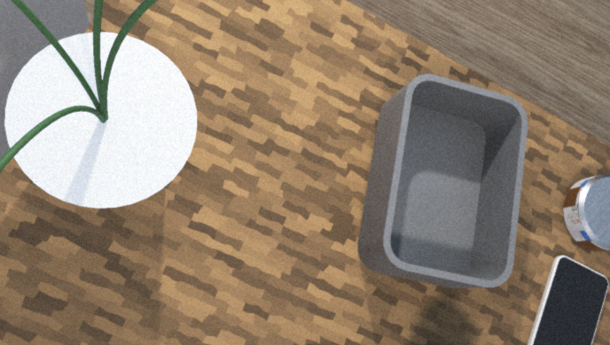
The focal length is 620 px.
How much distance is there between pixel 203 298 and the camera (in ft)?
1.93

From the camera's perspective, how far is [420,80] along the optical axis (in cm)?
60.1

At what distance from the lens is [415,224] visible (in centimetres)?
65.0

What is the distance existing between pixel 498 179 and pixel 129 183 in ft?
1.23

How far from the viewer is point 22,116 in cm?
46.3

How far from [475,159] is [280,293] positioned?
0.860ft

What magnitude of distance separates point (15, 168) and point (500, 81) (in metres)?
1.42

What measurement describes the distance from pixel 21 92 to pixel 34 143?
40 millimetres

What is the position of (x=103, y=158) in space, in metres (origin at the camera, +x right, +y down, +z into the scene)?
(-0.152, -0.011, 0.470)

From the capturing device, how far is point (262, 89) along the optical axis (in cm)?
64.2

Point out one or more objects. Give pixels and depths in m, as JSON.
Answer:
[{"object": "phone", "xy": [564, 326], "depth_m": 0.663}, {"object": "can", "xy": [603, 213], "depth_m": 0.670}, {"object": "bin", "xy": [444, 185], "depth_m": 0.666}]

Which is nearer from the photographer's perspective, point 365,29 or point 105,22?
point 105,22

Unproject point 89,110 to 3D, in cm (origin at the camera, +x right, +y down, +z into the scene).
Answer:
(-14.1, -4.1, 41.0)

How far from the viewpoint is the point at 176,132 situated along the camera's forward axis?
487mm

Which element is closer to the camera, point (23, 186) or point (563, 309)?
point (23, 186)

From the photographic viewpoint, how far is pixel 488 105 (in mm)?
639

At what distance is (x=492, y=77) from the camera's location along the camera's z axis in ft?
5.60
